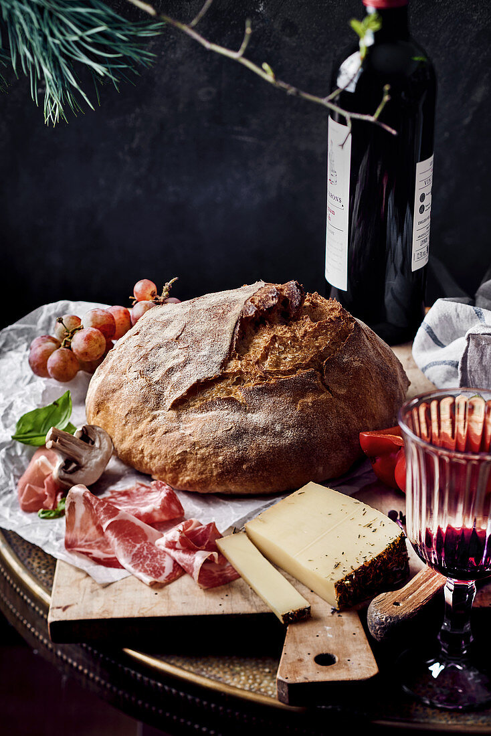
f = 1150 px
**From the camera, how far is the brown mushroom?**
~69.2 cm

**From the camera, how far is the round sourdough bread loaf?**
~68.7 cm

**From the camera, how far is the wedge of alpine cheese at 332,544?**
~62.1 cm

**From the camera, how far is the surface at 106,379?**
~72.3 cm

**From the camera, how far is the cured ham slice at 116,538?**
~64.2 cm

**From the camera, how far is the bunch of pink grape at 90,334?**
~78.5 cm

